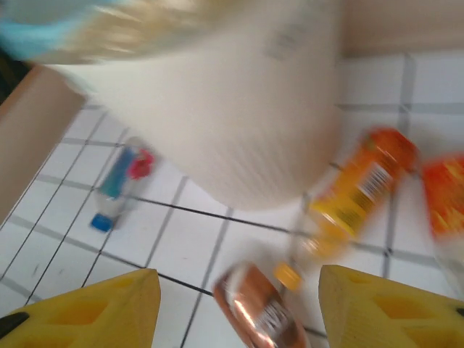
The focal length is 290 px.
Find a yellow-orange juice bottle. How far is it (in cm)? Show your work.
Position in the image: (332, 220)
Endpoints: (280, 281), (403, 136)
Size in the image = sqrt((403 - 280)^2 + (281 - 136)^2) = 190 px
Physical size ≈ 20.0 cm
Depth = focal length * physical size / size in the image = 290 * 20.0 / 190 = 30.5 cm
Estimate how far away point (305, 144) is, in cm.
28.7
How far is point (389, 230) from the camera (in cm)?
31.5
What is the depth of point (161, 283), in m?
0.389
